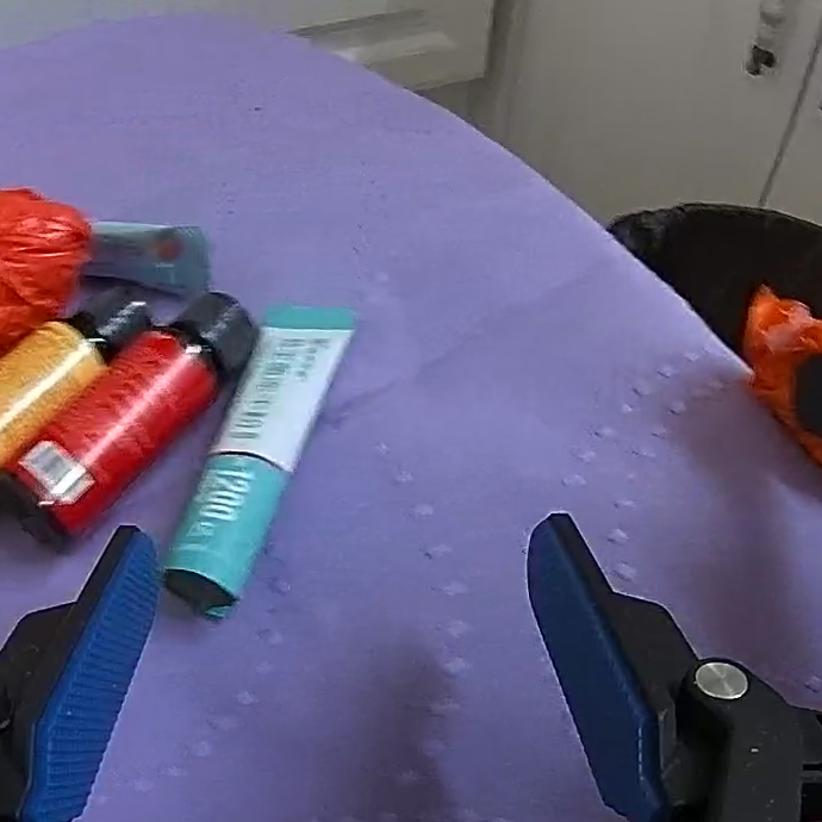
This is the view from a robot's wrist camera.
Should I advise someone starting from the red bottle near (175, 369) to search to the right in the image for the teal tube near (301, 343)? yes
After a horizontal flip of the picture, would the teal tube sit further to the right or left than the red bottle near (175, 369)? left
